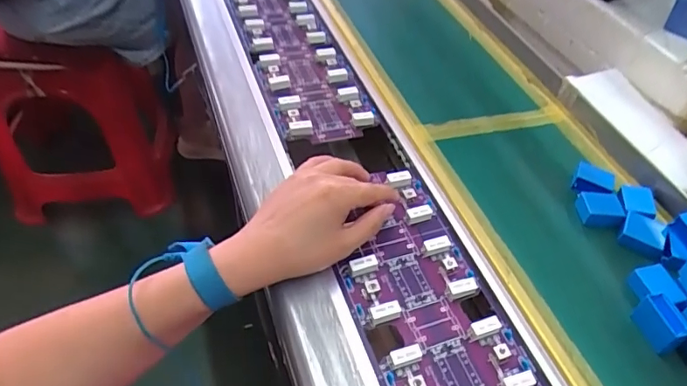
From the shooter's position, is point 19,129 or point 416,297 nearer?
point 416,297

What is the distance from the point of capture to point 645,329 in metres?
0.35

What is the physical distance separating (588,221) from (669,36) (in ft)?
0.99

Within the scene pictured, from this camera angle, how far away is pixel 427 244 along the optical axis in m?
0.42

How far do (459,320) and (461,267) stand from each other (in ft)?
0.16

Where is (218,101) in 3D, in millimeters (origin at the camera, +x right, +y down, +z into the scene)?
(-135, -101, 587)

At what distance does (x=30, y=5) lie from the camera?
104.1 cm

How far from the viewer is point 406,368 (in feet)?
1.15

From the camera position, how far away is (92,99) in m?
1.22

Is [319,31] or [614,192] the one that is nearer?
[614,192]

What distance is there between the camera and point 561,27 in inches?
27.69

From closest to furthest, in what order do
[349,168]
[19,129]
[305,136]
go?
1. [349,168]
2. [305,136]
3. [19,129]

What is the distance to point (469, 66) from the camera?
1214 millimetres

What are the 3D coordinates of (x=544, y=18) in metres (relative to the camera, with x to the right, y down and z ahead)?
(0.300, -0.259, 0.727)

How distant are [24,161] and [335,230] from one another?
1320mm

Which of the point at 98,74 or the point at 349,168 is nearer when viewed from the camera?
the point at 349,168

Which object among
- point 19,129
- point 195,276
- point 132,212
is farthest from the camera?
point 132,212

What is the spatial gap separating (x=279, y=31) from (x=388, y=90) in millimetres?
215

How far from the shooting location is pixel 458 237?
432 mm

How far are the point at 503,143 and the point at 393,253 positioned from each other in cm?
19.1

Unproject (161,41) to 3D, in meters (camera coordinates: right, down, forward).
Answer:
(-0.415, -0.353, 1.253)

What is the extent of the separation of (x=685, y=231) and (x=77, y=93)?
1208 mm

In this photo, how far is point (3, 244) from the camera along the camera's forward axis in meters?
1.55
